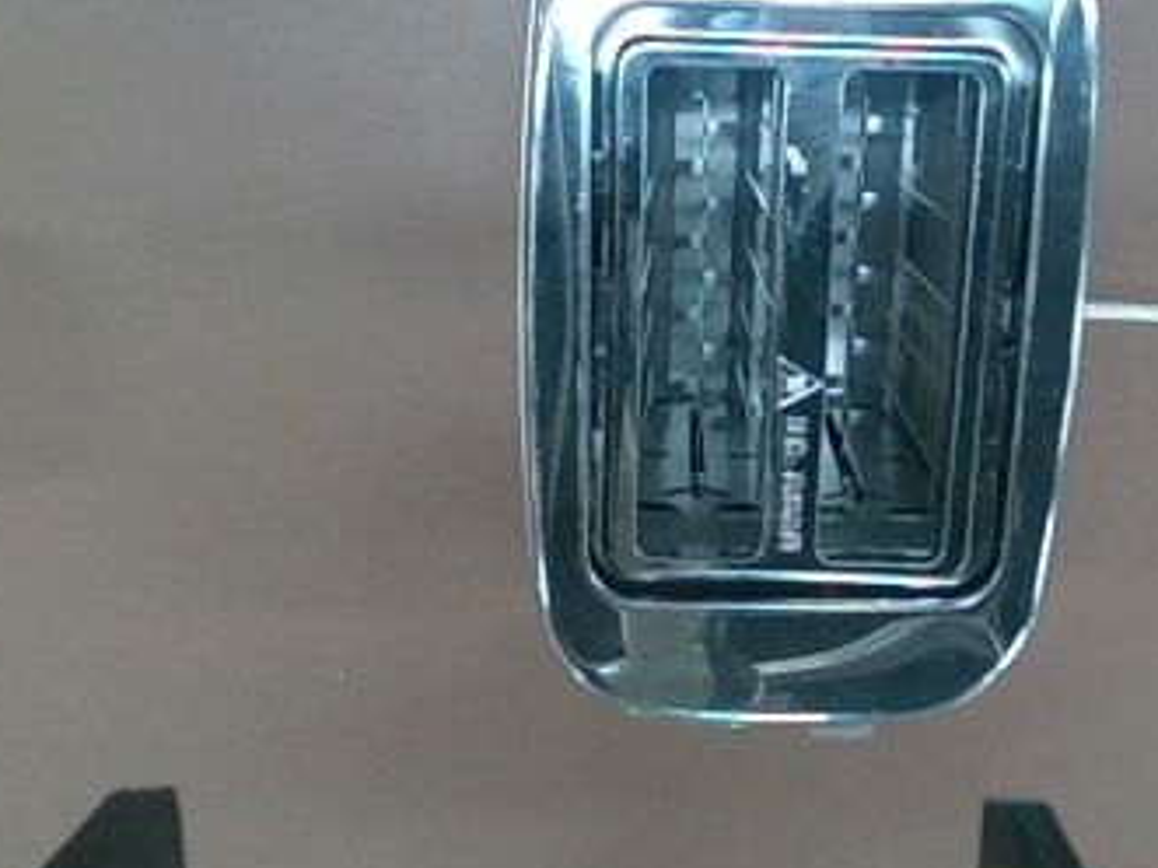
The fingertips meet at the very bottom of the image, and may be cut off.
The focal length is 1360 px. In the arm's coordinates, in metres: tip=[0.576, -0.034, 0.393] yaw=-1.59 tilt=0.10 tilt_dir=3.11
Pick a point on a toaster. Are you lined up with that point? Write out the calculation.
Toaster: pixel (809, 316)
Spot straight below the gripper: (638, 386)
Gap right in the picture ≈ 0.049 m
Gap up in the picture ≈ 0.017 m
Picture right, in the arm's axes = (cos(yaw), sin(yaw)) = (cos(-1.59), sin(-1.59)) = (-0.019, -1.000)
Picture up, in the arm's axes = (-sin(yaw), cos(yaw)) = (1.000, -0.019)
Move = gap right × picture right + gap up × picture up = 0.049 × (-0.019, -1.000) + 0.017 × (1.000, -0.019) = (0.016, -0.049) m
Goal = tip + move = (0.576, -0.034) + (0.016, -0.049) = (0.592, -0.083) m
Length of the move = √(0.016² + (-0.049)²) = 0.052 m
Lined up (within 0.02 m)? 0.052 ≥ 0.02, so no
